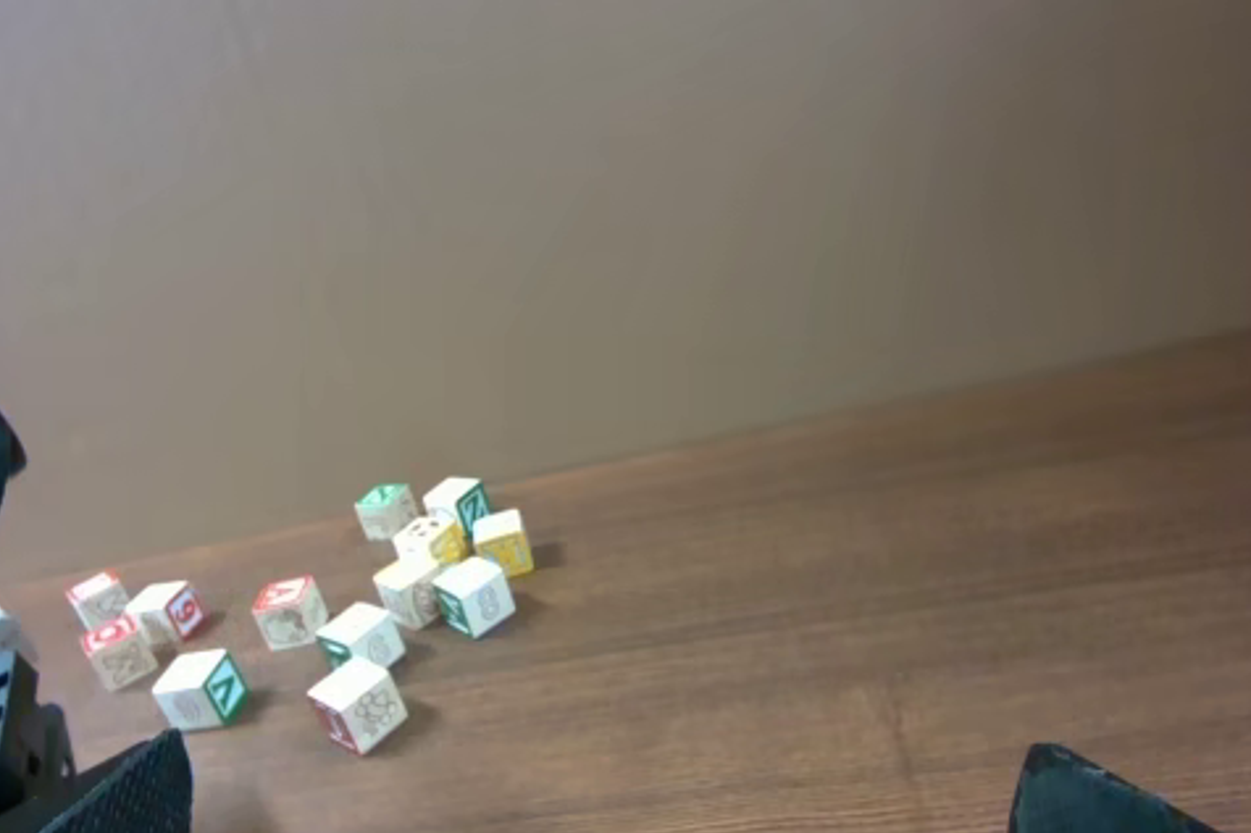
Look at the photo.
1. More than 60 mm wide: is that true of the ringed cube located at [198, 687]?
no
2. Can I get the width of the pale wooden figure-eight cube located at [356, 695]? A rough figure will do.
Looks like 36 mm.
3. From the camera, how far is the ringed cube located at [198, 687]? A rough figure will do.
437 mm or so.
